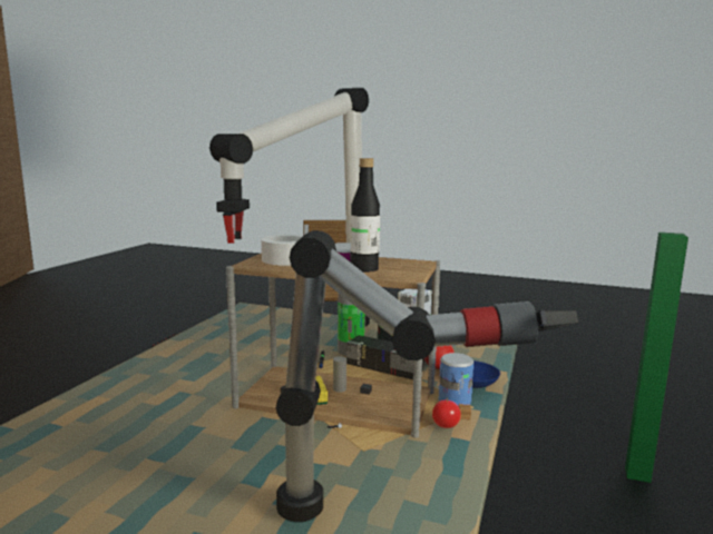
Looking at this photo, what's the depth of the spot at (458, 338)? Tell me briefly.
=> Roughly 77.6 cm.
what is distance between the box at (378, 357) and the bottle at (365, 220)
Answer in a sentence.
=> I get 46.0 cm.
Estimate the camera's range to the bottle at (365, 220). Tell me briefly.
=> Somewhere near 112.1 cm.
